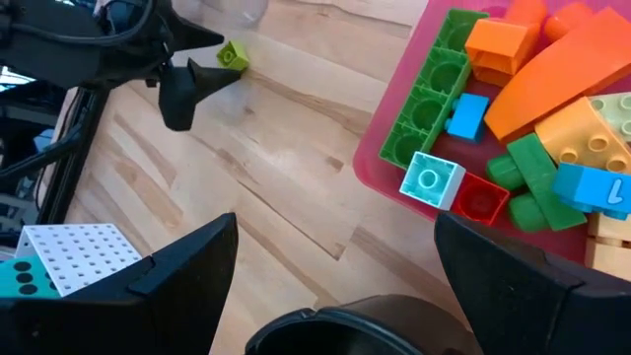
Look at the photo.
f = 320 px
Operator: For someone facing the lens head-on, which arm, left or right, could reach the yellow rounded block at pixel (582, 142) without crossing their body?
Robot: left
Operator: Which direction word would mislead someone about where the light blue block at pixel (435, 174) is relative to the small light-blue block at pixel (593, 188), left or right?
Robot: right
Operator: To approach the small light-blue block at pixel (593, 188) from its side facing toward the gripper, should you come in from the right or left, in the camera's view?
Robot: left
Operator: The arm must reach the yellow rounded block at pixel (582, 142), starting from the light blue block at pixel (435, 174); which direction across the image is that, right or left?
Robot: right
